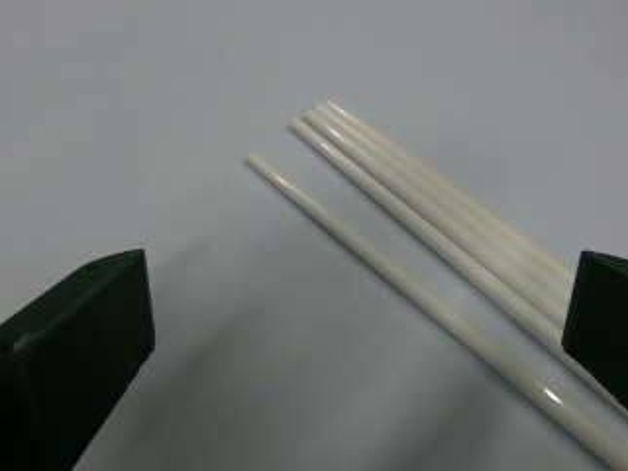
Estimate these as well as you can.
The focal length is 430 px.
Q1. What is the true 3D distance from point (53, 183) to the chopsticks at (434, 236), in centimeters?
A1. 11.9 cm

Q2. In terms of depth, which comes first from the camera: point (528, 157) or the chopsticks at (434, 236)?
A2. the chopsticks at (434, 236)

Q3. does point (479, 395) exceed 5.4 cm in distance from the camera
Reply YES or NO.
A3. YES

Q4. From the camera, how far is point (287, 42), in centimeters?
A4. 17.1 cm

Q5. Report the depth value at point (53, 183). Measure in centimeters.
A5. 13.3 cm

